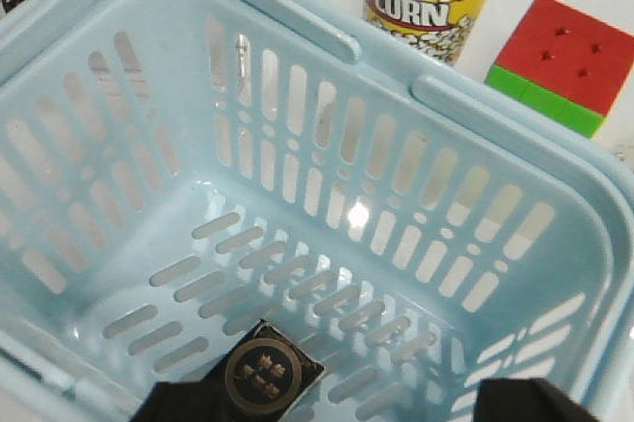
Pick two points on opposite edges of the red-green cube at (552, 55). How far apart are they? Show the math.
True size ≈ 8.7 cm
Endpoints: (512, 34), (620, 91)
Size in the image = √((620 - 512)² + (91 - 34)²) = 122 px
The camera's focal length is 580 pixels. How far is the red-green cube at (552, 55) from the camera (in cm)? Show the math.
Distance = focal length × true size / size in the image = 580 × 8.7 / 122 = 41.4 cm
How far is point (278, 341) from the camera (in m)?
0.377
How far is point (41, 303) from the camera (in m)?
0.365
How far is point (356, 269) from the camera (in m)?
0.429
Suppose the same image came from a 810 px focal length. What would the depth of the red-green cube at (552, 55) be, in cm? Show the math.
Distance = focal length × true size / size in the image = 810 × 8.7 / 122 = 57.8 cm
